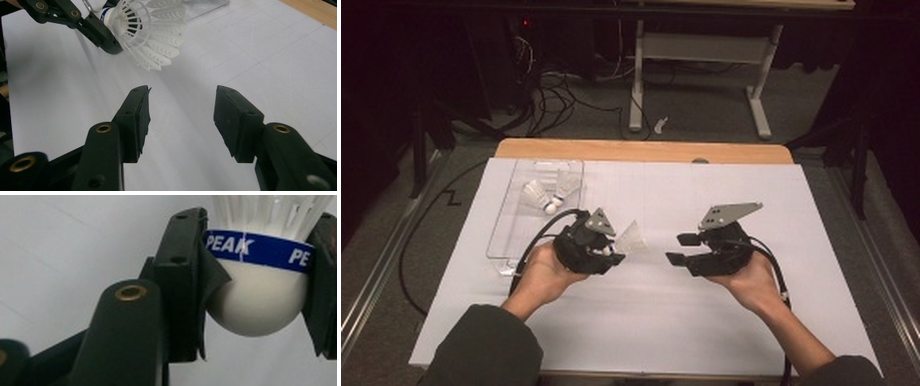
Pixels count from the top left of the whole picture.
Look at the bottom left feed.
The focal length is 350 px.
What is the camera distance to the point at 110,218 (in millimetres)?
204

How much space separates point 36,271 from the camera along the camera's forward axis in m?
0.204

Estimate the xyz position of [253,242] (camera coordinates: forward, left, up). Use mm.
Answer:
(86, -21, 12)

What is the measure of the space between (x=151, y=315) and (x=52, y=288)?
141 mm

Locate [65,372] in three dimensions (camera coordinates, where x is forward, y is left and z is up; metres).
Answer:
(0.073, 0.019, -0.015)

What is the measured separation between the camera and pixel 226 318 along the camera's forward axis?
94 mm

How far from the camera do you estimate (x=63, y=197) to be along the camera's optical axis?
0.213 meters

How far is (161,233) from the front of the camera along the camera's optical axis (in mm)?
196

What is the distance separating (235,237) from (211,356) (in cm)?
9.9

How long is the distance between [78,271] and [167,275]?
12.7 centimetres

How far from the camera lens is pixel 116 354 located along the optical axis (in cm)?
6.2

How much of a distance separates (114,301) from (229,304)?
31mm

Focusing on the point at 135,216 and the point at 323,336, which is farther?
the point at 135,216

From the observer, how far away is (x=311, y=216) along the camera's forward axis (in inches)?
3.32

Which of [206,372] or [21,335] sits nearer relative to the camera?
[206,372]

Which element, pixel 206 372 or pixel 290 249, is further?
pixel 206 372

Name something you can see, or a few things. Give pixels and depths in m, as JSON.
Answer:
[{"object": "shuttlecock", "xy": [269, 202], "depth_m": 0.082}]

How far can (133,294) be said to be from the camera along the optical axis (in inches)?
3.16
